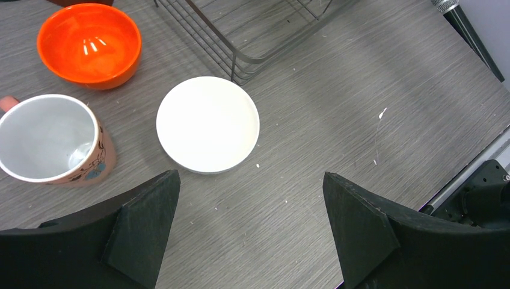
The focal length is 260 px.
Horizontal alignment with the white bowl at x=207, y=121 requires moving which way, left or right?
left
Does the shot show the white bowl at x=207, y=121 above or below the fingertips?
above
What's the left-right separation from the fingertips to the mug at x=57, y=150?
left by 9 inches
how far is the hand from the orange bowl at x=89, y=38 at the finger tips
about 12 inches
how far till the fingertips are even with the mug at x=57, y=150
about 4 inches
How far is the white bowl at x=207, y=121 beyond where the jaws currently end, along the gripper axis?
about 5 inches
